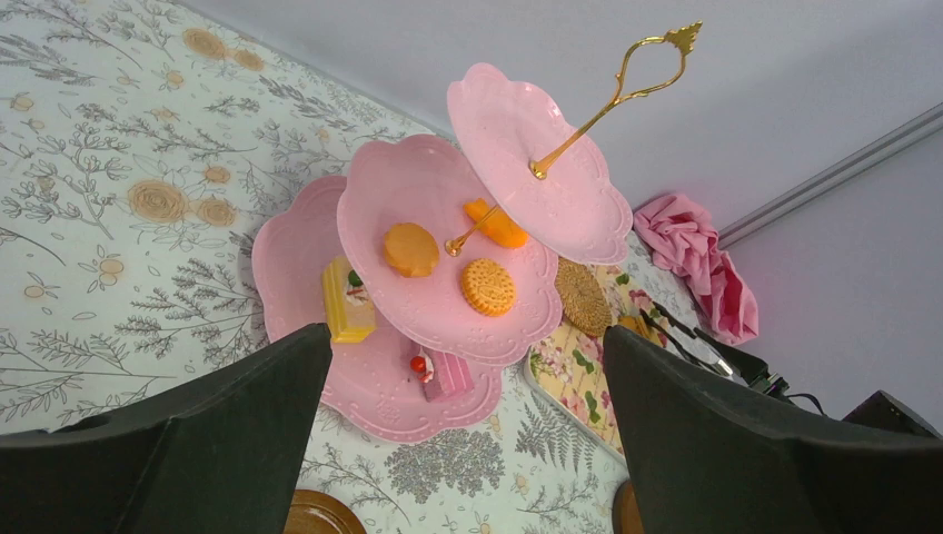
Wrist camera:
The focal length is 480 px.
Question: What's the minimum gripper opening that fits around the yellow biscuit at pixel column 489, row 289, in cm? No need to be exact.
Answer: 5 centimeters

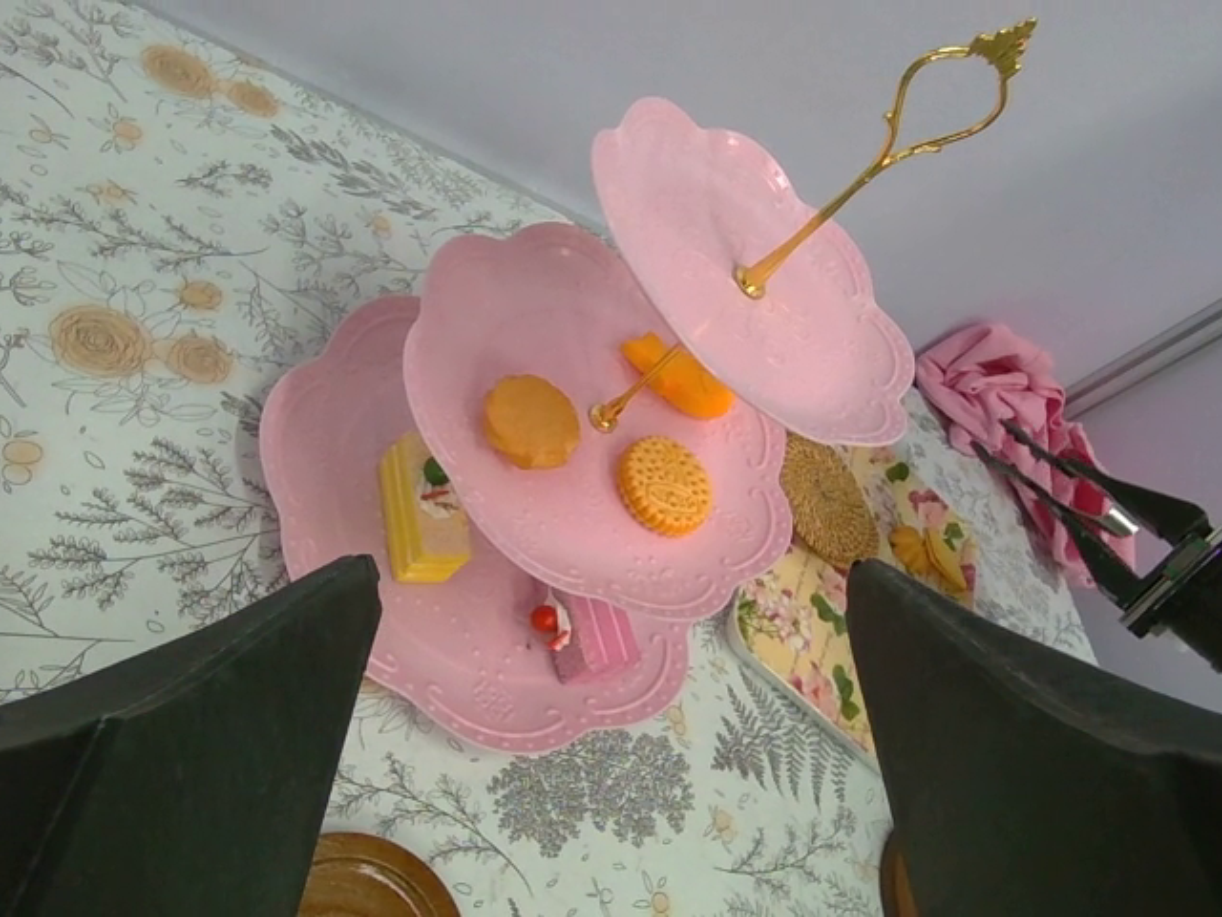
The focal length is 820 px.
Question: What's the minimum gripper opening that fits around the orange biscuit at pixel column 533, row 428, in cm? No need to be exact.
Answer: 4 centimeters

